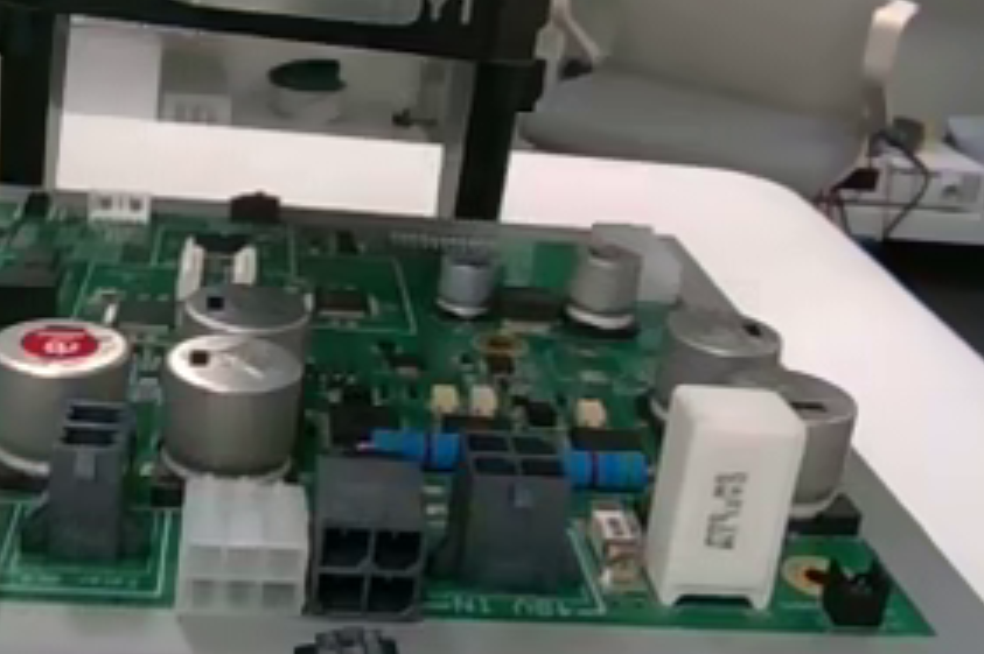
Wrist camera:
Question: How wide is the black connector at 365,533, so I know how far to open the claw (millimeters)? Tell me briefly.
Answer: Edge to edge, the black connector at 365,533 spans 13 mm.

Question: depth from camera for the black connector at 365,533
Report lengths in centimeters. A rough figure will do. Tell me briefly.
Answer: From the lens, the black connector at 365,533 is about 16 cm away.

